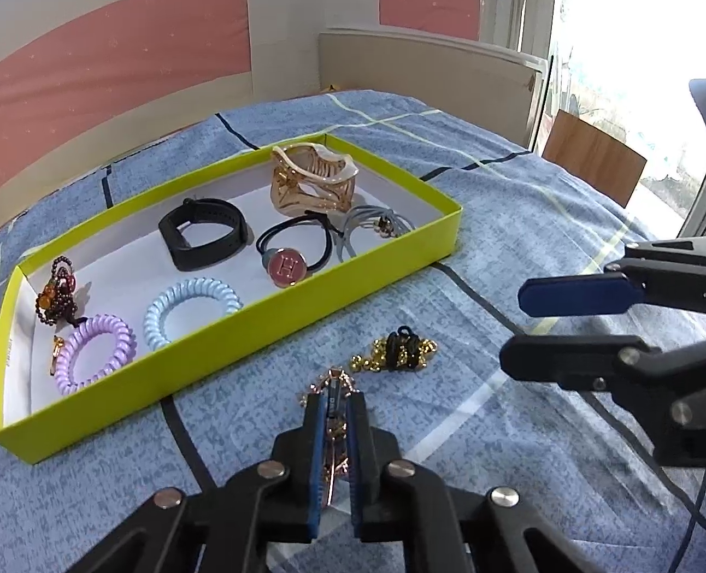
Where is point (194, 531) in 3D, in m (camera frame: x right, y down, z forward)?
(-0.036, 0.055, 0.055)

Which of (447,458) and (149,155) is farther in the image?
(149,155)

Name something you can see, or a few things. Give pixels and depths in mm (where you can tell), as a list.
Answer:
- black band (202, 231)
- headboard panel (426, 70): 859 mm
- yellow-green tray (229, 326): 125 mm
- rose-gold chain bracelet (334, 436)

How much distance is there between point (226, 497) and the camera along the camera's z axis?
6.1 centimetres

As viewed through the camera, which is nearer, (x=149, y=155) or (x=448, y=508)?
(x=448, y=508)

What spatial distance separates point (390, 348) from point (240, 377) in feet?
0.218

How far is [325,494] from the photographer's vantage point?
0.104m

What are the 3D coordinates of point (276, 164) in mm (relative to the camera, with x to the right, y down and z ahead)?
(-54, -90, 230)

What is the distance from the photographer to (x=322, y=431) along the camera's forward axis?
9.4cm

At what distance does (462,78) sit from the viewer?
2.548 ft

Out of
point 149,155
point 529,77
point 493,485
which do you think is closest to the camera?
point 493,485

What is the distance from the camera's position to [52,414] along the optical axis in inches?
3.45

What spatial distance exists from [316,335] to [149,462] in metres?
0.096

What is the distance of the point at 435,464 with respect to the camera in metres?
0.114

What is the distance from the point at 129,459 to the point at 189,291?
93 mm

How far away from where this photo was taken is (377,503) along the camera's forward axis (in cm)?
6.7

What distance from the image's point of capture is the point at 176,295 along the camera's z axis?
0.535 ft

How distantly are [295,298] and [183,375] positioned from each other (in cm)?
5.9
